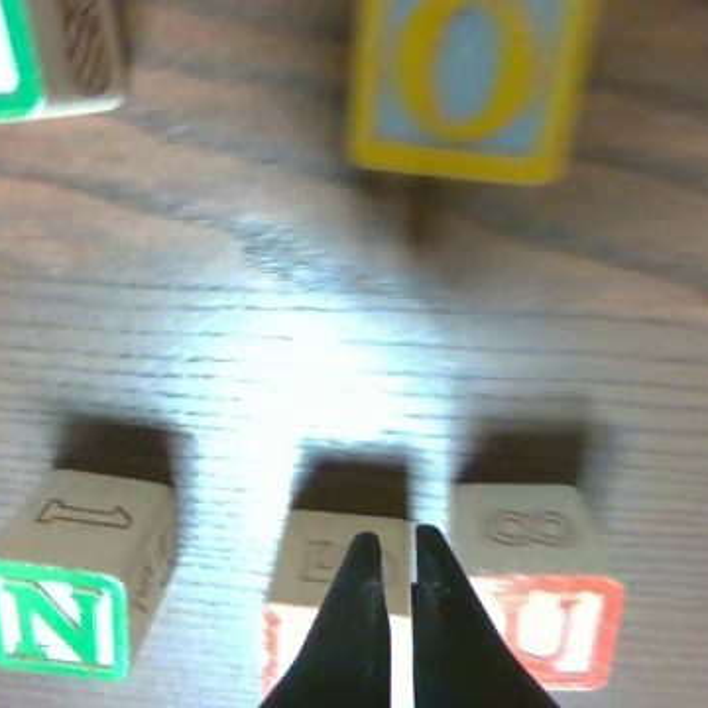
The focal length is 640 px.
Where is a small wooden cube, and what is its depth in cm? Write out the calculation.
Pixel: (75, 569)
Opposite edges: (60, 673), (85, 472)
Apparent span = √((85 − 60)² + (673 − 472)²) = 203 px
True span ≈ 4.2 cm
Distance from the camera = focal length × true span / apparent span = 640 × 4.2 / 203 = 13.2 cm
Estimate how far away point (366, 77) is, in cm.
8.6
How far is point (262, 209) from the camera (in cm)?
12.4
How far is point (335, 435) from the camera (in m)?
0.143
